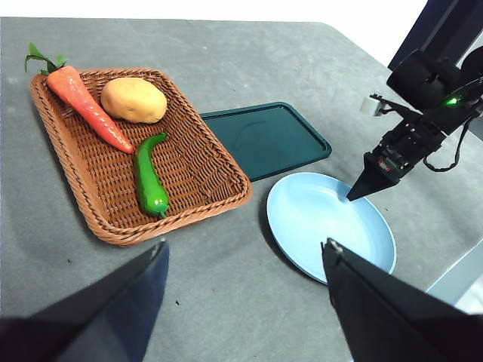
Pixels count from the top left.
If a hand at the photo's centre retreats from the rounded yellow-orange fruit located at (134,99), does it go left or right?
Answer: Right.
Would cropping away the right half of the photo leave the orange-red carrot in it?
Answer: Yes.
Does the left half of the photo contain less or more of the rounded yellow-orange fruit located at (134,99) than the right half?
Answer: More.
